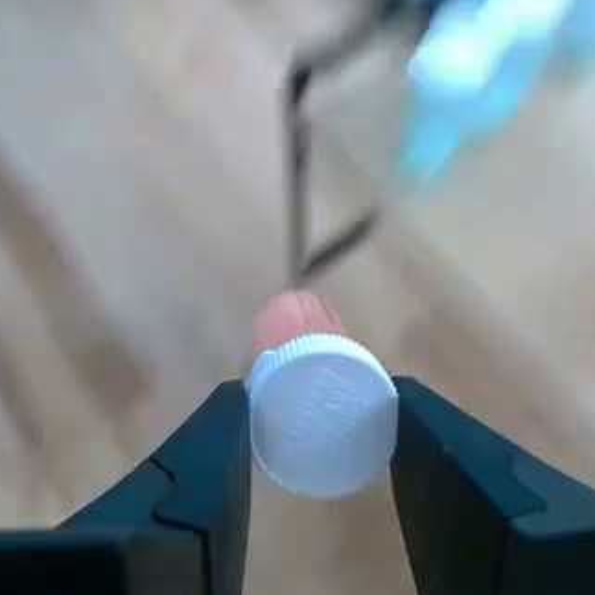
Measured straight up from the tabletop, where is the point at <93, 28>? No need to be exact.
0 cm
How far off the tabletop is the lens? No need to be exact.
35 cm
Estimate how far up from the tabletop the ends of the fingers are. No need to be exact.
25 cm
